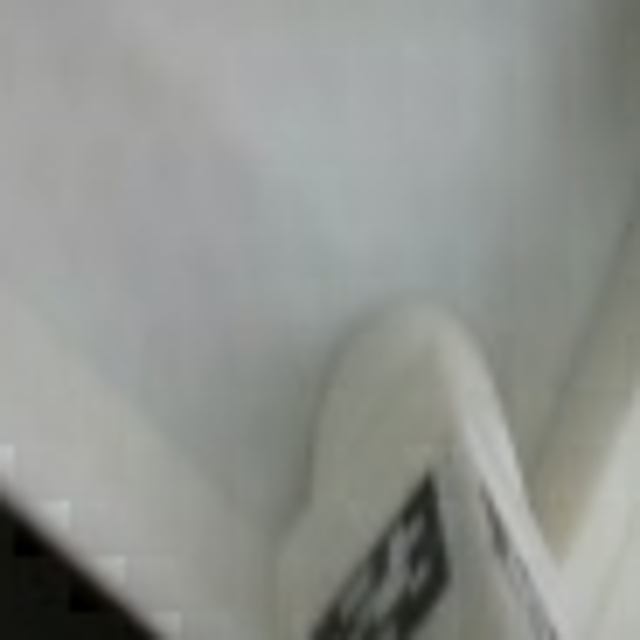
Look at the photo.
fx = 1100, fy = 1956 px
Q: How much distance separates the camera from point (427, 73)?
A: 182 mm
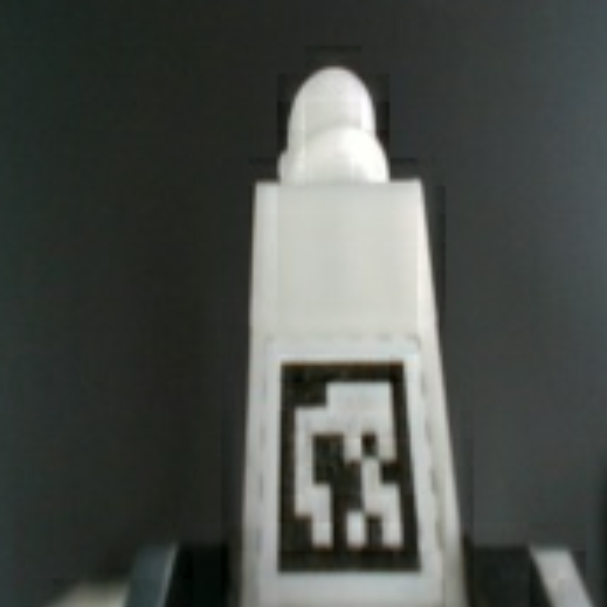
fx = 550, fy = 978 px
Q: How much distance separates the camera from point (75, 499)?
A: 197 mm
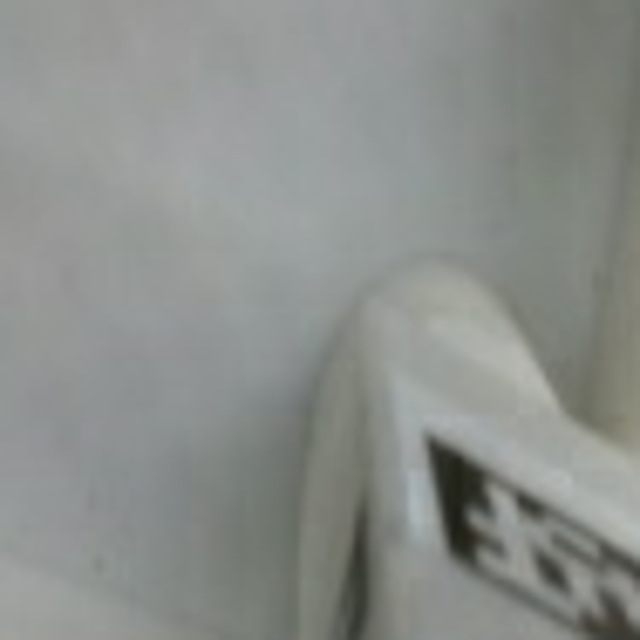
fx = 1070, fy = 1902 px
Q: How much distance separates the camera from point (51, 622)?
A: 141 mm
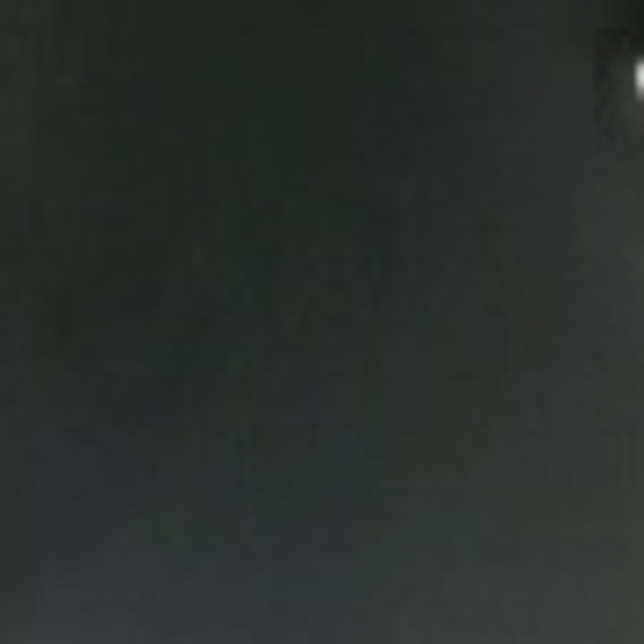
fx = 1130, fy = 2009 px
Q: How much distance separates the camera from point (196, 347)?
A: 194 mm
